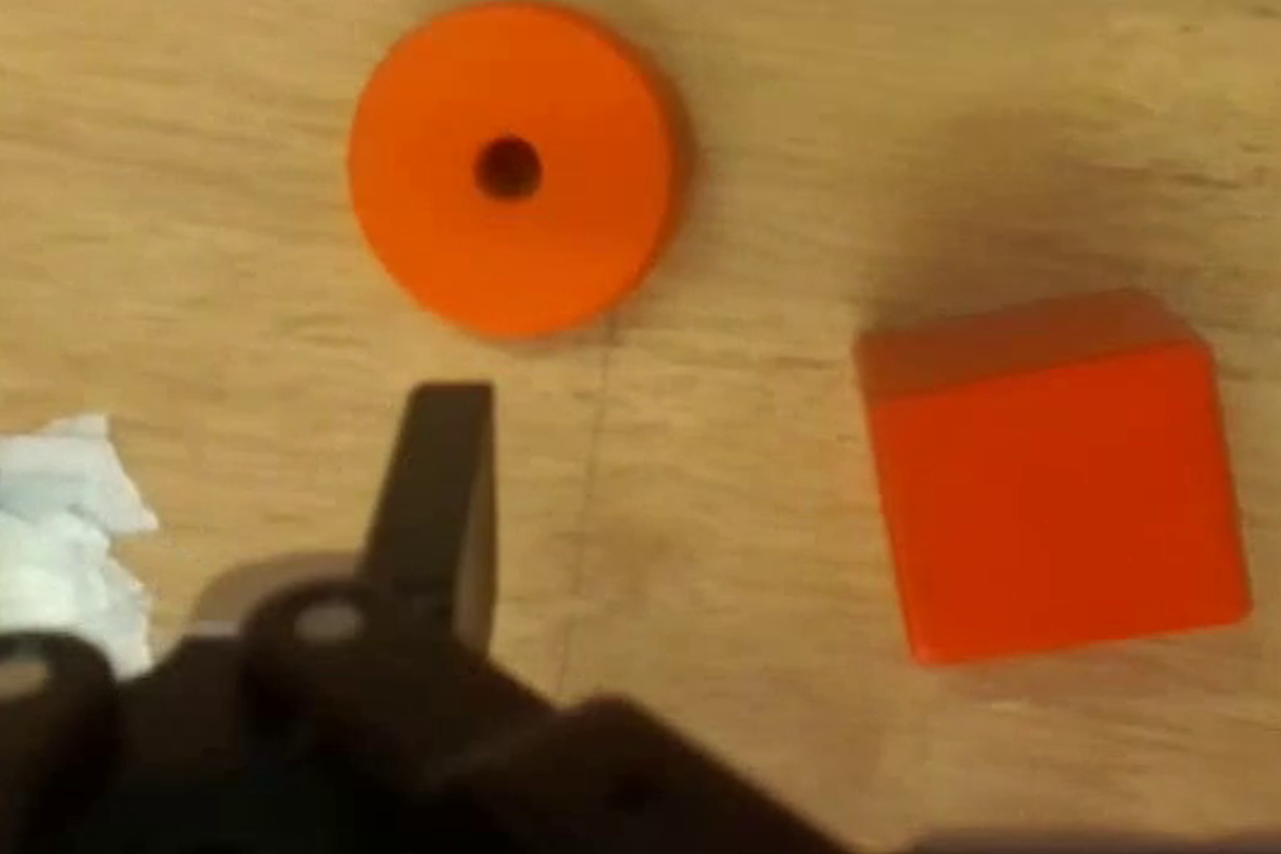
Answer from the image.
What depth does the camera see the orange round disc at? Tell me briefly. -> Looks like 7.7 inches.
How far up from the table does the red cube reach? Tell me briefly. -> Its top is 1.3 inches up.
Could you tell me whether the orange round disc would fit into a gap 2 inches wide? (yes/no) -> Yes
